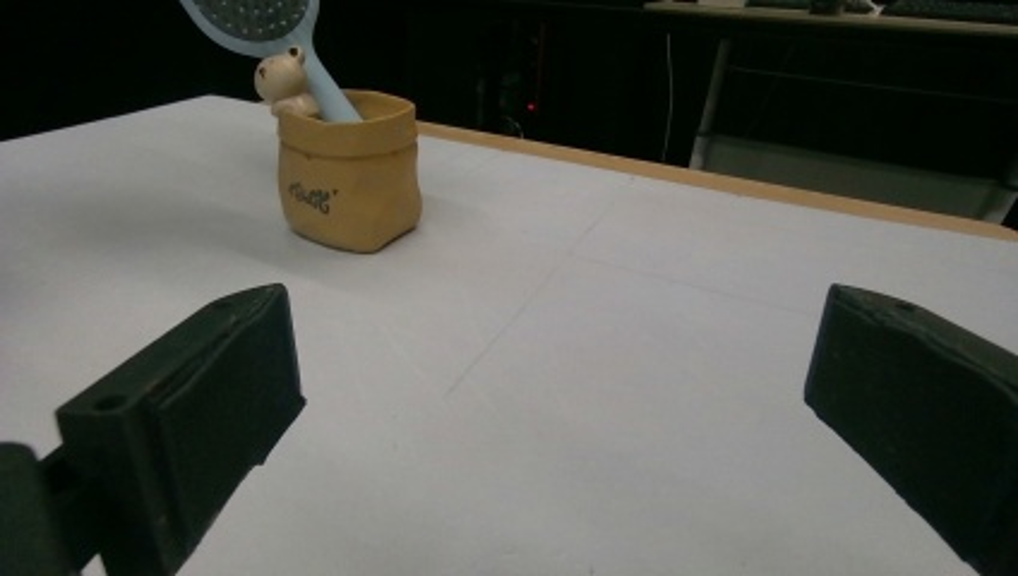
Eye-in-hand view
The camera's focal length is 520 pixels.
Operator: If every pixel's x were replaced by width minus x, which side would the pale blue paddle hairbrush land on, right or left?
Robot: right
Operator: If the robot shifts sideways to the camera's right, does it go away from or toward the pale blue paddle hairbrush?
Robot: away from
